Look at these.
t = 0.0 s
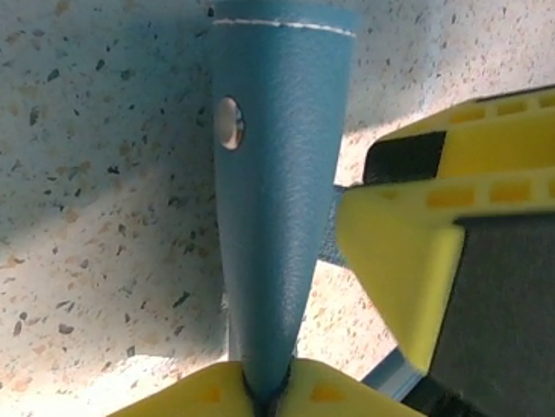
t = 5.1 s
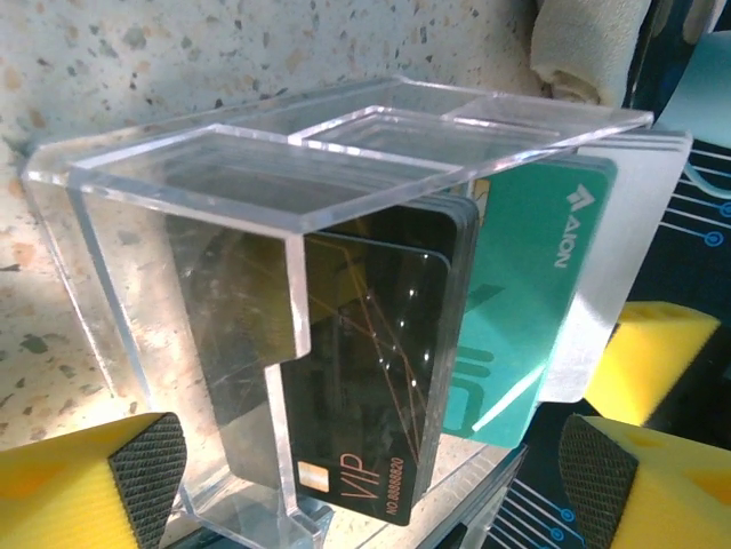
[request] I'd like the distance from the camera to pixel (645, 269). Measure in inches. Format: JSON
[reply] {"estimate_in": 22.8}
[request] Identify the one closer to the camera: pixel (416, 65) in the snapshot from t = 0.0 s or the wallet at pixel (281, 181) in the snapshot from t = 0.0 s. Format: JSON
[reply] {"estimate": "wallet at pixel (281, 181) in the snapshot from t = 0.0 s"}
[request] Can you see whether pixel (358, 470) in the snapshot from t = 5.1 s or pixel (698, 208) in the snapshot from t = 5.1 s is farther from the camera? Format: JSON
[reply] {"estimate": "pixel (698, 208) in the snapshot from t = 5.1 s"}
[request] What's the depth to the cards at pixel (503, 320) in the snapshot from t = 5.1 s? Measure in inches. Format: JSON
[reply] {"estimate_in": 4.2}
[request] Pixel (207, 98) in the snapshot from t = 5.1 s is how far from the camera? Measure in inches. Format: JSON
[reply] {"estimate_in": 3.5}
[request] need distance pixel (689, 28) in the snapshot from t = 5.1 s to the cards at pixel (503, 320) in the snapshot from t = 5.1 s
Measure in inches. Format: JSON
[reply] {"estimate_in": 12.7}
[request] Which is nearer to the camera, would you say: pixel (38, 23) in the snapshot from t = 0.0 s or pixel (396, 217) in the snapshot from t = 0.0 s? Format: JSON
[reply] {"estimate": "pixel (38, 23) in the snapshot from t = 0.0 s"}
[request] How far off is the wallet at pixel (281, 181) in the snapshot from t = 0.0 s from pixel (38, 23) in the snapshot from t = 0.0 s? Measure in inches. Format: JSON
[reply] {"estimate_in": 2.2}
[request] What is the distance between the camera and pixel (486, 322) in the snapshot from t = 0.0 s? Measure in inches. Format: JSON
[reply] {"estimate_in": 4.5}
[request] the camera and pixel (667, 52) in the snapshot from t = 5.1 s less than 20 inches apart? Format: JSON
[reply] {"estimate": true}
